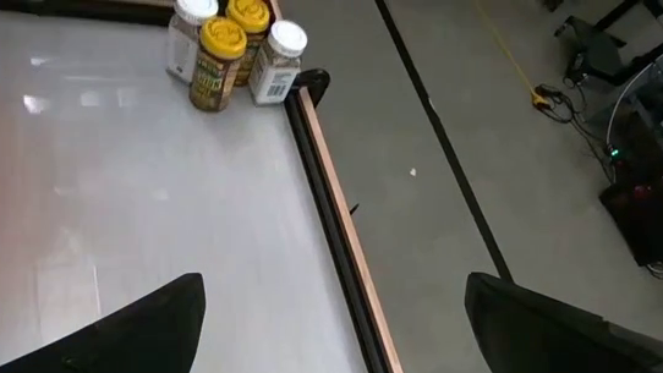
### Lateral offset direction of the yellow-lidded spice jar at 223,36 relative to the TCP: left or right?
left

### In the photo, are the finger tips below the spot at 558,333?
no

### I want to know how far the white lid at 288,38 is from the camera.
approx. 460 mm

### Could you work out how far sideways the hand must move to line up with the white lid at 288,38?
24 mm left

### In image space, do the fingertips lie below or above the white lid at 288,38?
below

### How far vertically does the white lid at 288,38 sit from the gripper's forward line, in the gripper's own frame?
93 mm up

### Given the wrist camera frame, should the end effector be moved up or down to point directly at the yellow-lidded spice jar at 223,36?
up

